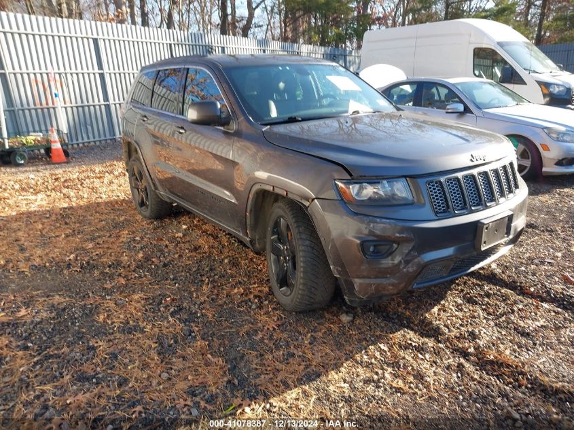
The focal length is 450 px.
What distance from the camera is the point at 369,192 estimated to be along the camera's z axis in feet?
8.52

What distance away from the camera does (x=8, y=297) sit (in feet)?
11.6

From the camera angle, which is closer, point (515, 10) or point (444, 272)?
point (444, 272)

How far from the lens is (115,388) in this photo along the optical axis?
8.21ft

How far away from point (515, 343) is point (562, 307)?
0.67 meters

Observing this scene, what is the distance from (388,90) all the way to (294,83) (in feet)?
16.0

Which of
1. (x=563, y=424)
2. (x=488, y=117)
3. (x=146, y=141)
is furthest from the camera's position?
(x=488, y=117)

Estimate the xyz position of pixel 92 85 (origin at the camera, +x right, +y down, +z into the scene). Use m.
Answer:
(-5.00, -3.33, 11.46)

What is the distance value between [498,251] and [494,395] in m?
0.99

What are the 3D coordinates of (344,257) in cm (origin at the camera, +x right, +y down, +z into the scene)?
(34, 25, 264)

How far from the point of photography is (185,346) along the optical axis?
2887mm

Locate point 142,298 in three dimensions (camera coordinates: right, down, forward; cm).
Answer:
(-114, 66, 352)

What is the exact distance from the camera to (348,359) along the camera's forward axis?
2.74 m

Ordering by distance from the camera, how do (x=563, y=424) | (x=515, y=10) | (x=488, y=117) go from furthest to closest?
(x=515, y=10) > (x=488, y=117) > (x=563, y=424)

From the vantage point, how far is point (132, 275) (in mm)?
3951

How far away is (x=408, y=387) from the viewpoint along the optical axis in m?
2.48

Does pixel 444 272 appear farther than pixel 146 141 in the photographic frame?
No

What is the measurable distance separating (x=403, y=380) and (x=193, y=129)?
2668 millimetres

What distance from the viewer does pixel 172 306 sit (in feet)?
11.1

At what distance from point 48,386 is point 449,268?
2435mm

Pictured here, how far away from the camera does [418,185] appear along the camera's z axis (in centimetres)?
261

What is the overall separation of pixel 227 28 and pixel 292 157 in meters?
25.6

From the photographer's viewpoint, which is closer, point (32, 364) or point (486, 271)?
point (32, 364)
